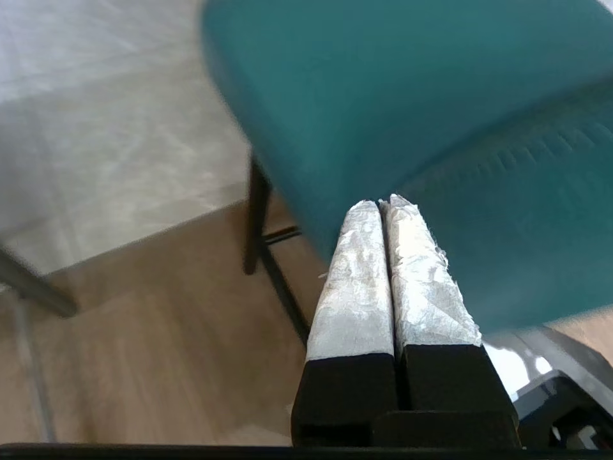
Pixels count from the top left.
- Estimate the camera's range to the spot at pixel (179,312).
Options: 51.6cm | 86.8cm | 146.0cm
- 86.8cm
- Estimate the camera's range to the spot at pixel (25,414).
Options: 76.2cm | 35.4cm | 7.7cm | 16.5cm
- 76.2cm
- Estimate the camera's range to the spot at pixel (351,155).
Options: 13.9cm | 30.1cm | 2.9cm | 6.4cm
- 30.1cm
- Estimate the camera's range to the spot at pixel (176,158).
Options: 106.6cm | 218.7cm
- 106.6cm
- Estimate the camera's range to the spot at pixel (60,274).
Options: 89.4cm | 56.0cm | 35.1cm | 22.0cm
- 89.4cm
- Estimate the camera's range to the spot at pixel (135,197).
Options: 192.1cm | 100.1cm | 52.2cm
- 100.1cm
